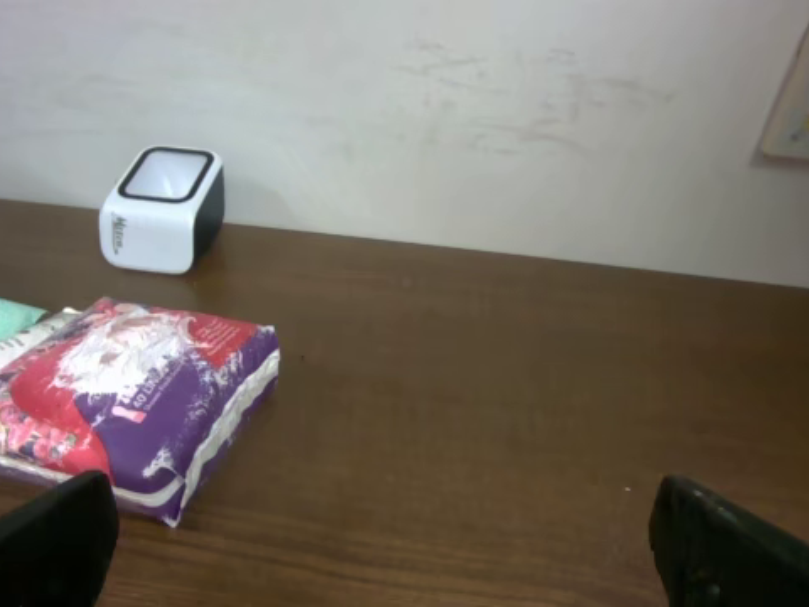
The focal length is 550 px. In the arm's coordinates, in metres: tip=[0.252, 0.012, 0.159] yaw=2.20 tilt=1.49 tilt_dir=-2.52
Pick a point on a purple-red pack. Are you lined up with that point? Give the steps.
Purple-red pack: at (122, 402)
Spot straight below the gripper: below the image
Offset right in the image ≈ -0.123 m
Offset up in the image ≈ 0.147 m
Image right, in the arm's axes = (cos(yaw), sin(yaw)) = (cos(2.20), sin(2.20)) = (-0.589, 0.808)
Image up, in the arm's axes = (-sin(yaw), cos(yaw)) = (-0.808, -0.589)
Move = offset right × image right + offset up × image up = -0.123 × (-0.589, 0.808) + 0.147 × (-0.808, -0.589) = (-0.046, -0.186) m
Goal = tip + move = (0.252, 0.012) + (-0.046, -0.186) = (0.206, -0.174) m
Length of the move = √((-0.046)² + (-0.186)²) = 0.192 m
Lined up (within 0.02 m)? 0.192 ≥ 0.02, so no
